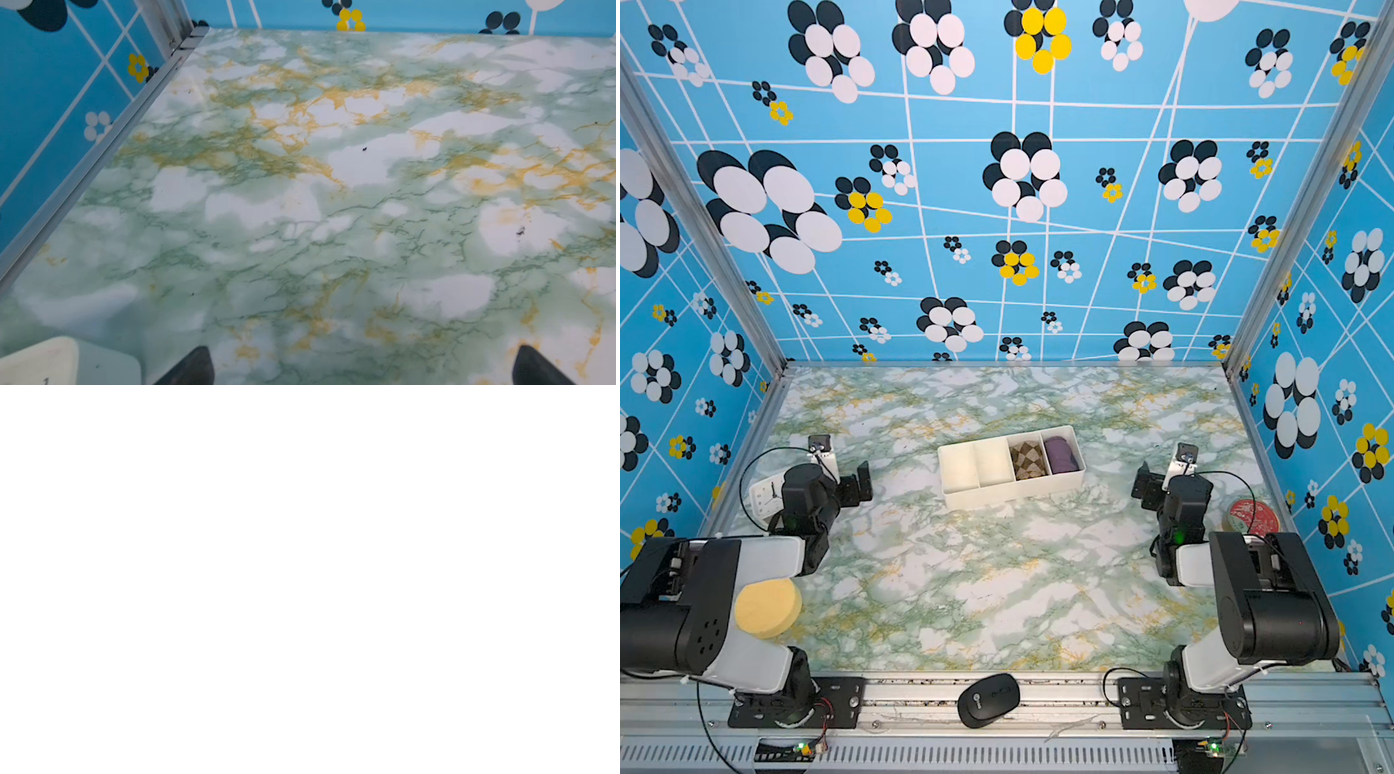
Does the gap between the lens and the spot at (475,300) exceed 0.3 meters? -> No
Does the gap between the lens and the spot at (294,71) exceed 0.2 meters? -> Yes
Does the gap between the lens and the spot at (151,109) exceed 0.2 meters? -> Yes
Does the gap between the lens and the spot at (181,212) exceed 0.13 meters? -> Yes
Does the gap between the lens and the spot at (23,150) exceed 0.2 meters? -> Yes
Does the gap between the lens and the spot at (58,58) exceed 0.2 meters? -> Yes
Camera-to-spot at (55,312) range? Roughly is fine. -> About 0.21 meters
